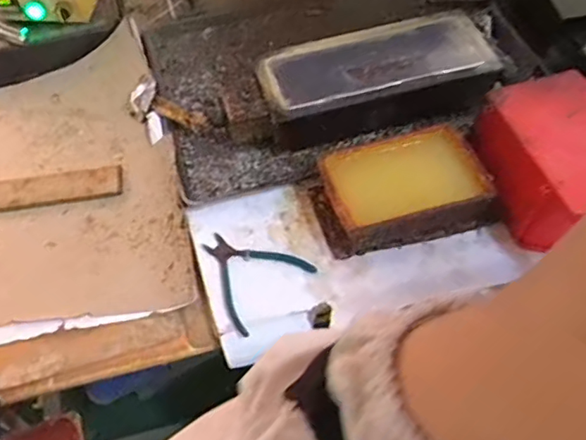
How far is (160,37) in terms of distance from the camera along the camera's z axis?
97.9 centimetres

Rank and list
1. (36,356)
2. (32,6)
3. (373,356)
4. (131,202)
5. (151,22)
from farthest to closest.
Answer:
(151,22)
(32,6)
(131,202)
(36,356)
(373,356)

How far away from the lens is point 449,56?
832 millimetres

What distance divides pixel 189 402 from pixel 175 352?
833mm

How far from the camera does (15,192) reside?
0.82 metres

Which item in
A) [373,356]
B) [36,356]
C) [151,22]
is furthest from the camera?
[151,22]

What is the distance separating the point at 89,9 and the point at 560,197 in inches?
31.72

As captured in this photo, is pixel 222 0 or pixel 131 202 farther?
pixel 222 0

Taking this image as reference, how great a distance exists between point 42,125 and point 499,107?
2.319 ft

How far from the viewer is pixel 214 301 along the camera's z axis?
70.6 cm

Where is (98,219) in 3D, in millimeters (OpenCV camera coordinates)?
(-285, 0, 800)

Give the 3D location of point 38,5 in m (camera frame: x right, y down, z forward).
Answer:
(-0.429, -0.361, 0.916)

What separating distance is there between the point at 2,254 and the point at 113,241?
16.1 centimetres

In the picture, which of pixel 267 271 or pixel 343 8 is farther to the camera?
pixel 343 8

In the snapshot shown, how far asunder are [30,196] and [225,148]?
11.76 inches

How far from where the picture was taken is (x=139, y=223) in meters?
0.80

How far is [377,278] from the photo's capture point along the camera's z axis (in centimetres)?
72.9

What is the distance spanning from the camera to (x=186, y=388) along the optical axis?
146.0cm

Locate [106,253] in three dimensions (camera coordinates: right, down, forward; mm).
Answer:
(-265, 47, 776)

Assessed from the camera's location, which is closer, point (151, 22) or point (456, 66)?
point (456, 66)

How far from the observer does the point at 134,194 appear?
2.683 ft

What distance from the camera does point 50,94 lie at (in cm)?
93.5

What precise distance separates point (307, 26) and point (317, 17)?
0.03 metres
